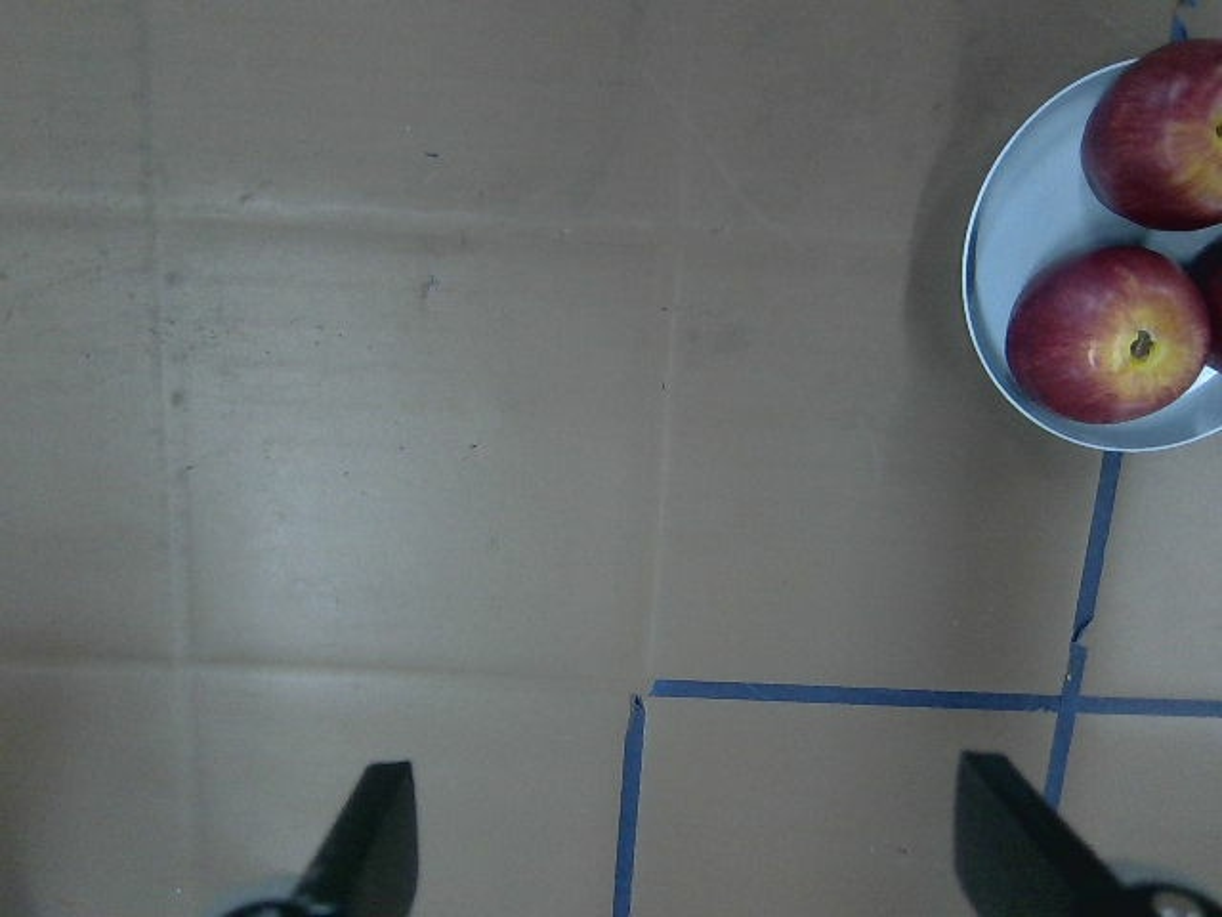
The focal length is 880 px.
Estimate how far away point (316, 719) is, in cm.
47.7
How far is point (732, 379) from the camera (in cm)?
44.4
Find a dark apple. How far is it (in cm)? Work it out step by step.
Location: (1110, 325)
Edge pixels: (1085, 255), (1131, 419)
Size in the image = √((1131 - 1085)² + (419 - 255)²) = 170 px
Physical size ≈ 7.5 cm
Distance = focal length · physical size / size in the image = 880 · 7.5 / 170 = 38.8 cm
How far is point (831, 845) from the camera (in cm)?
50.0
